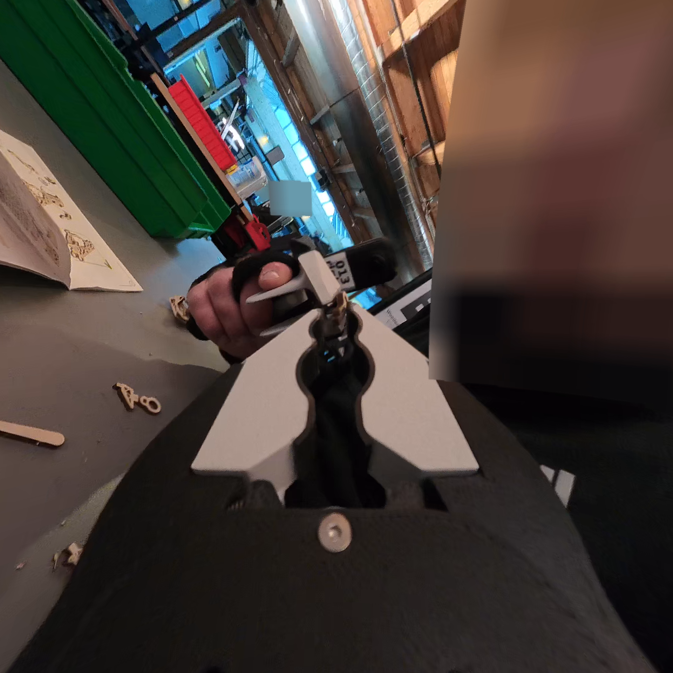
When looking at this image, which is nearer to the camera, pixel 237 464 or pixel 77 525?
pixel 237 464

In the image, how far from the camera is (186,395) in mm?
268

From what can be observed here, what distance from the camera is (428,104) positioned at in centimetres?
359.4

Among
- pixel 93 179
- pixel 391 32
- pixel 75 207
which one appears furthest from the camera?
pixel 391 32

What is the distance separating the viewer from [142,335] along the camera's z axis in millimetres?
259

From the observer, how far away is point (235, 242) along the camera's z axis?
2.212m

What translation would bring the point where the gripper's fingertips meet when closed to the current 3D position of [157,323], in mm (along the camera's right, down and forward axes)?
(-186, 2, 142)

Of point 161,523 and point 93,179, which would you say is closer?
point 161,523

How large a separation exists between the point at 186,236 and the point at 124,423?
1.215 ft

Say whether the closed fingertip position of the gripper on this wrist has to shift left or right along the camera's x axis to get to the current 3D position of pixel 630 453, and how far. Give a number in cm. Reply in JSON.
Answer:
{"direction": "right", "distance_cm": 19.6}

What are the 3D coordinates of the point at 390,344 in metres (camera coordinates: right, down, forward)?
(0.020, 0.003, 0.103)

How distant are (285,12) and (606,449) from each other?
6.715m

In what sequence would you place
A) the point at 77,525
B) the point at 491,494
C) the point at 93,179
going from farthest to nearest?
the point at 93,179 > the point at 77,525 > the point at 491,494

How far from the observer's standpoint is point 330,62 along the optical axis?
3.509m

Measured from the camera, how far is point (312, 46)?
11.344 ft

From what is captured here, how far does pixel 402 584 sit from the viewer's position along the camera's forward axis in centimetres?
4.3

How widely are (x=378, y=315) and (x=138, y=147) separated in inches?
22.50

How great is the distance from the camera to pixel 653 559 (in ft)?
0.510

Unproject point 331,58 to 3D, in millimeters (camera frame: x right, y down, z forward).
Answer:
(-59, -3438, 3494)

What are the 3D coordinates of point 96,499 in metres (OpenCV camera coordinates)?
(-0.124, 0.085, 0.147)

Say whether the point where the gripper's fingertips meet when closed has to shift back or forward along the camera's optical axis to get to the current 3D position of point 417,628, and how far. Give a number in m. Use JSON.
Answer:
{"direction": "back", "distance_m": 0.112}

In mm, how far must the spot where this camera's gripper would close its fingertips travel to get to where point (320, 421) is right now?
212

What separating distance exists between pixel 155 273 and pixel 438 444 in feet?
1.303

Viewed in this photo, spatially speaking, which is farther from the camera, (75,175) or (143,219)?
(143,219)

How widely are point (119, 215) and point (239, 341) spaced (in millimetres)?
279

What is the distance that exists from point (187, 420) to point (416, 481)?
59 millimetres

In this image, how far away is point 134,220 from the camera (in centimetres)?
39.1
